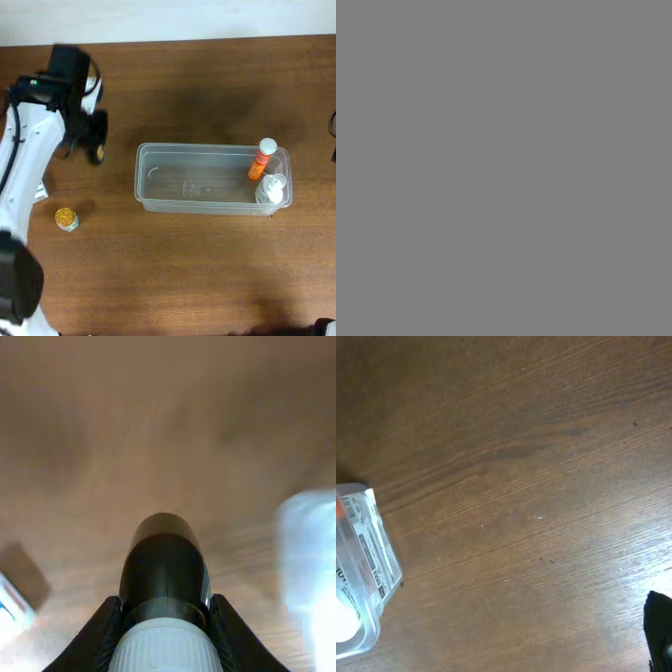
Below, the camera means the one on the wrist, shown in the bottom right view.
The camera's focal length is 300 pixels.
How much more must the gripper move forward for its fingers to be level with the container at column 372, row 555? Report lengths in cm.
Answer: 13.9cm
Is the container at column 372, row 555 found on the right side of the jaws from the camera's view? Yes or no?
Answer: no
